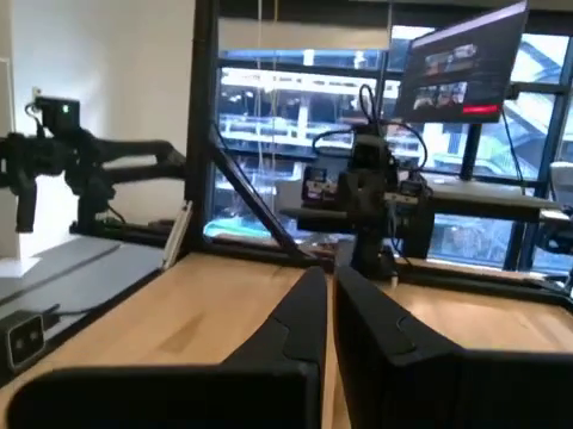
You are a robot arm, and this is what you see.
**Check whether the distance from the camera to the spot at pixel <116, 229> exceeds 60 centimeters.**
yes

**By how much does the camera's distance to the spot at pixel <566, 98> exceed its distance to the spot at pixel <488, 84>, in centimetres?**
about 216.6 centimeters

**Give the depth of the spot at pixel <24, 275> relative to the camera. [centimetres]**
about 234.2 centimeters

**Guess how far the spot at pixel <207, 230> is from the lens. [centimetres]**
about 80.7 centimeters

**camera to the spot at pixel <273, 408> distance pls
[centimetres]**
about 3.7 centimeters

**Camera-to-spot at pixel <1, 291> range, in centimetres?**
about 212.1 centimeters

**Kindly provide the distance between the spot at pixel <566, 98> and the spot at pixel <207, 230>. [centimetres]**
about 361.9 centimeters

